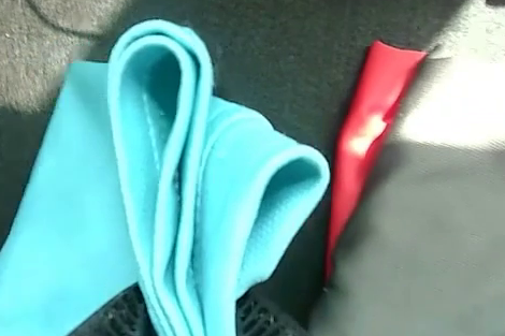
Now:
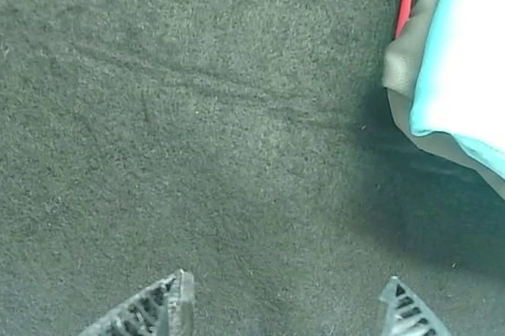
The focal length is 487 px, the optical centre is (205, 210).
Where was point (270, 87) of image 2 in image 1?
hidden
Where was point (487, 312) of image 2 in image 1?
out of view
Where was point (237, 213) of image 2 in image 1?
out of view
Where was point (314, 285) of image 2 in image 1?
out of view
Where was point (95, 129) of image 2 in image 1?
out of view
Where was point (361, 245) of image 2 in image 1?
out of view
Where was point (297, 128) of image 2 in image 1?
out of view
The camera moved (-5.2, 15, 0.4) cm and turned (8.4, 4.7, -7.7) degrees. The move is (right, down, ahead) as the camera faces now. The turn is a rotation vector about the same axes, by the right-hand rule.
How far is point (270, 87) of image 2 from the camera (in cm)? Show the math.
In image 1: hidden, so can't triangulate
Depth by eye ≈ 23.0 cm
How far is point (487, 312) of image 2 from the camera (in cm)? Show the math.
In image 1: out of view, so can't triangulate
Depth by eye ≈ 22.8 cm
